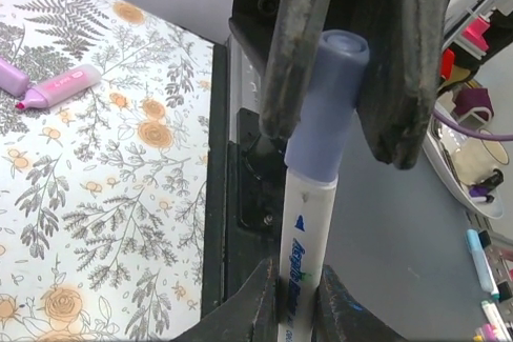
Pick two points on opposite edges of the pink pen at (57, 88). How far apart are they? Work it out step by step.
Actual size ≈ 2.5 cm
Endpoints: (52, 78), (63, 100)
Size in the image = √((63 − 52)² + (100 − 78)²) = 25 px
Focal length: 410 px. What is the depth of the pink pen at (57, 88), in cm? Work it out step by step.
Distance = focal length × actual size ÷ size in the image = 410 × 2.5 ÷ 25 = 41.0 cm
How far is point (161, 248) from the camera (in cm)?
39.6
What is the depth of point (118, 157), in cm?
42.4
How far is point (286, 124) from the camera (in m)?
0.06
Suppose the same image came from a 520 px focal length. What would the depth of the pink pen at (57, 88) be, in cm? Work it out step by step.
Distance = focal length × actual size ÷ size in the image = 520 × 2.5 ÷ 25 = 52.0 cm
